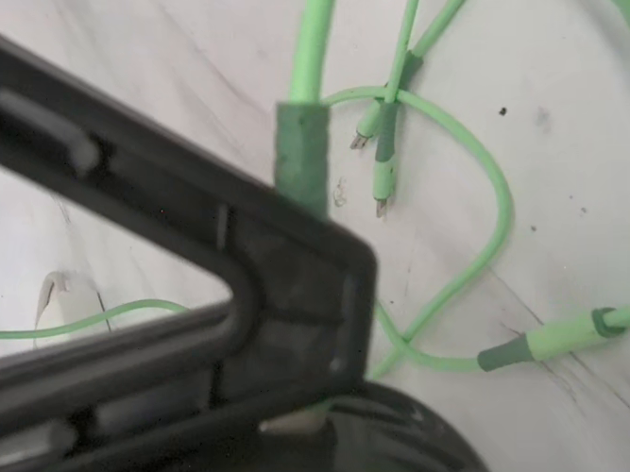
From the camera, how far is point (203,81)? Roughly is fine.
0.31 meters
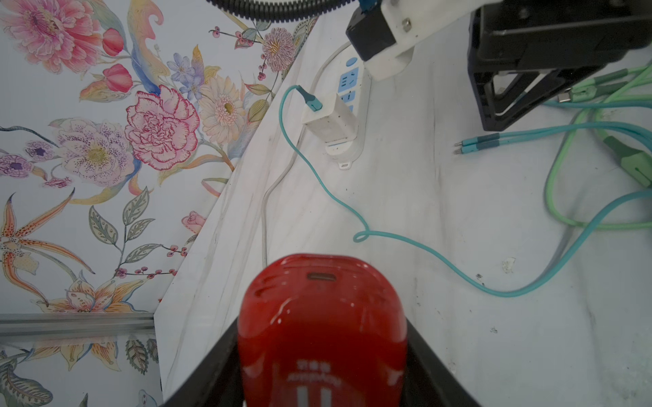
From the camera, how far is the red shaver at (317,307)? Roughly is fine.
0.07 meters
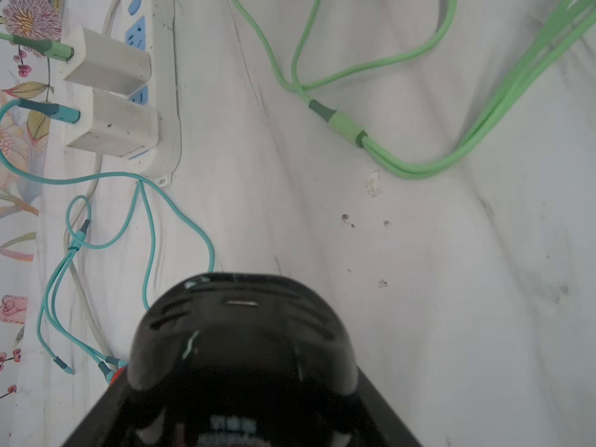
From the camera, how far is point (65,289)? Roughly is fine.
0.38 meters
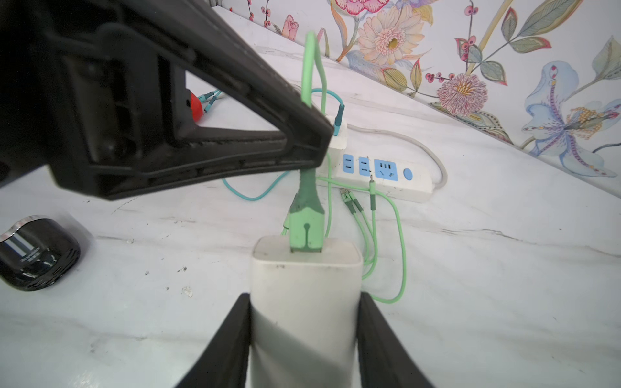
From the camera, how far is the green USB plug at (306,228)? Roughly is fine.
0.08 meters
